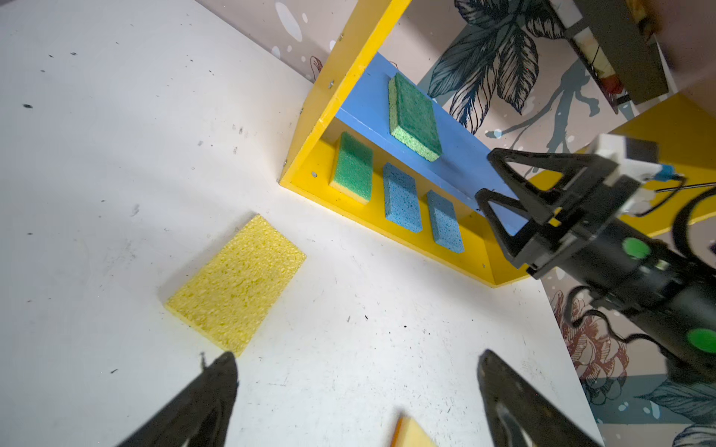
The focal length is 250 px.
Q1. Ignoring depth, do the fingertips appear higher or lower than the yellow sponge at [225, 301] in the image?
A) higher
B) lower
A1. B

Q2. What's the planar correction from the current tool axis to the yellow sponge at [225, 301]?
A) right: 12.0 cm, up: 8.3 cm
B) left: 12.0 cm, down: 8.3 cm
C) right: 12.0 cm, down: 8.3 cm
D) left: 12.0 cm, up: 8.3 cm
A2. B

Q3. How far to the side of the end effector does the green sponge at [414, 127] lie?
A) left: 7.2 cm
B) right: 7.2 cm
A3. B

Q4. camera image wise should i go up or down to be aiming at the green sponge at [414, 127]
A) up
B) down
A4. A

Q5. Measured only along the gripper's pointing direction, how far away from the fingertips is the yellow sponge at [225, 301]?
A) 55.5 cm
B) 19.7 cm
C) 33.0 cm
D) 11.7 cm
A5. D

